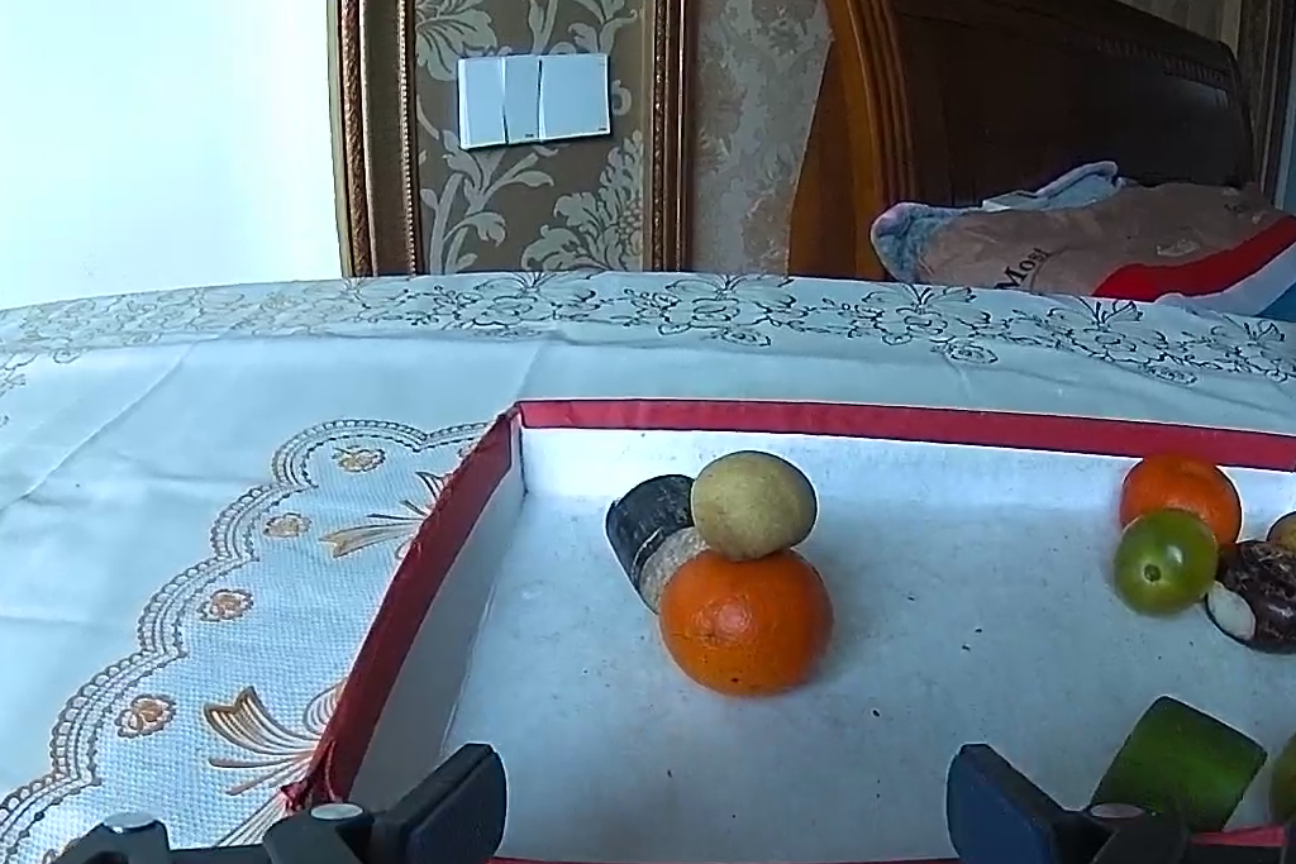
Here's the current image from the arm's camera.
- Measured horizontally, which side edge of the photo is a longer distance from the wooden headboard @ 1015,96: right or left?
- left
- Suppose the wooden headboard @ 1015,96 moved straight down the image without any sideways drift. Would it end up in the right half of the frame?
- yes
